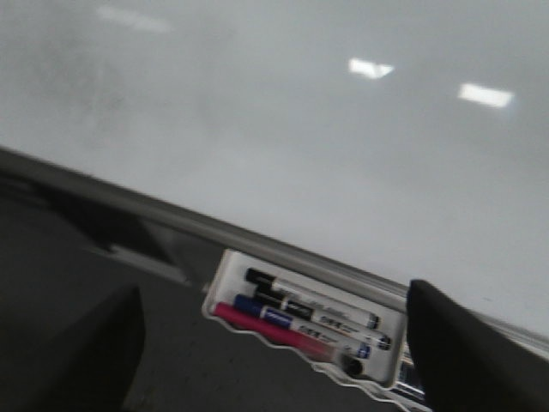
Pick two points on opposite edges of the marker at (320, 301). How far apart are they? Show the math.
Physical span ~ 14.6 cm
Opposite edges: (246, 273), (378, 323)
Span in the image = sqrt((378 - 246)**2 + (323 - 273)**2) = 141 px
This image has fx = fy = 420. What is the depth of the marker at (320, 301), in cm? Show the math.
Depth = focal length * physical span / span in the image = 420 * 14.6 / 141 = 43.5 cm
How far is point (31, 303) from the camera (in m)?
1.14
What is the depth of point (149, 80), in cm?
28.4
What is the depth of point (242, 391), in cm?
102.0
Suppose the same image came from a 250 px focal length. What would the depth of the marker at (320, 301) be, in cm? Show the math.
Depth = focal length * physical span / span in the image = 250 * 14.6 / 141 = 25.9 cm
